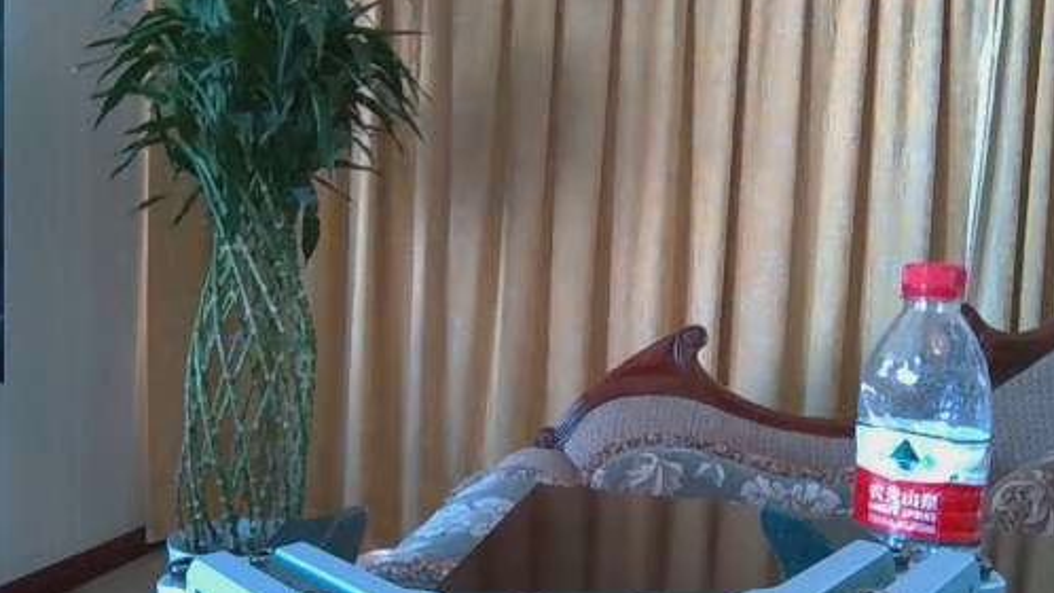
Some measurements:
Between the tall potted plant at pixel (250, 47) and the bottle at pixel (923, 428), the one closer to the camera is the bottle.
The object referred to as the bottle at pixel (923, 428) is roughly 0.146 meters long.
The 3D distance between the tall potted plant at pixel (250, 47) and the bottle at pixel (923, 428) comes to 1.720 meters.
